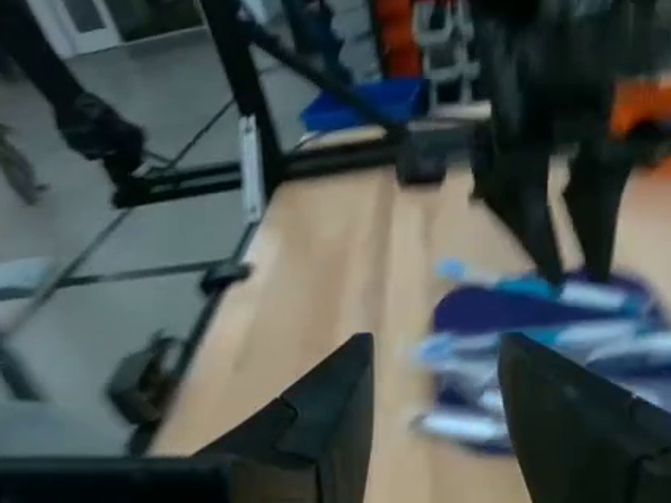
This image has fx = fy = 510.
From the look of it, the surface at 369,26 is 267 cm from the camera.
Looking through the camera, the surface at 382,54 is about 273 cm away.
Out of the surface at 187,146 and the surface at 100,263, closest to the camera is the surface at 100,263.
The image puts the surface at 488,383 at a depth of 37 cm.
The straight-line distance between the surface at 385,21 and the surface at 369,26 is 9 cm.
In this image, the depth of the surface at 385,21 is roughly 263 cm.
The depth of the surface at 106,268 is 249 cm.
